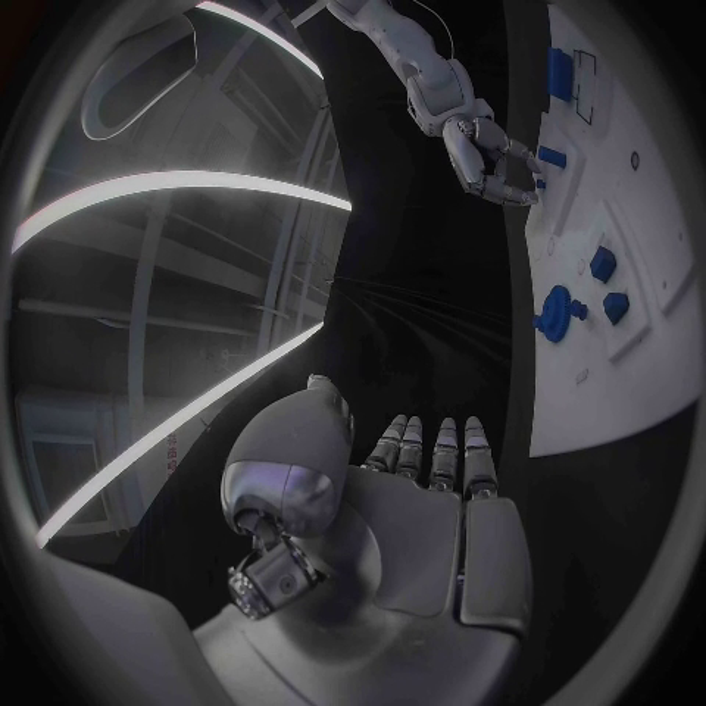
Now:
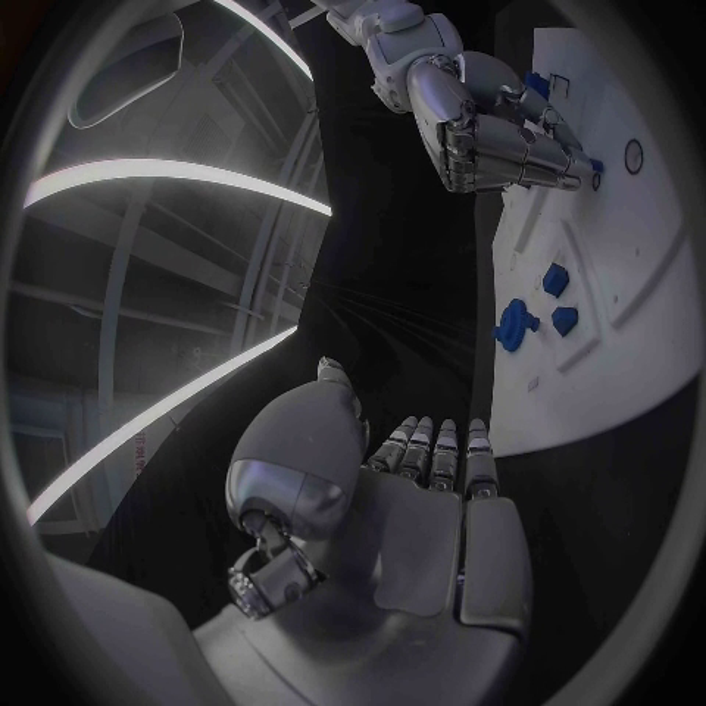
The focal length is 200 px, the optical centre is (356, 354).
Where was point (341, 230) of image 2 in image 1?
[362, 224]
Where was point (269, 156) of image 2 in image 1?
[285, 157]
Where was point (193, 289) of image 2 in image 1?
[217, 293]
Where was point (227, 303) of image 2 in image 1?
[252, 305]
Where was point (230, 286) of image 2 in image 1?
[254, 287]
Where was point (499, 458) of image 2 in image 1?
[544, 456]
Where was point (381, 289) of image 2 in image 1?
[407, 280]
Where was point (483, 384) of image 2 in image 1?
[522, 377]
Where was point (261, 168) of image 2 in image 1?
[277, 170]
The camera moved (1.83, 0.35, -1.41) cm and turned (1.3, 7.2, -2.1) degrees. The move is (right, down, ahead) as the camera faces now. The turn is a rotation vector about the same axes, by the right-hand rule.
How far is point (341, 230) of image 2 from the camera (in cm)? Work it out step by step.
Same point in image 1: (362, 224)
Lens distortion: too large to triangulate
Depth: about 140.1 cm
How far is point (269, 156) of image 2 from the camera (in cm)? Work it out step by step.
Same point in image 1: (285, 157)
Lens distortion: too large to triangulate
Depth: about 198.7 cm
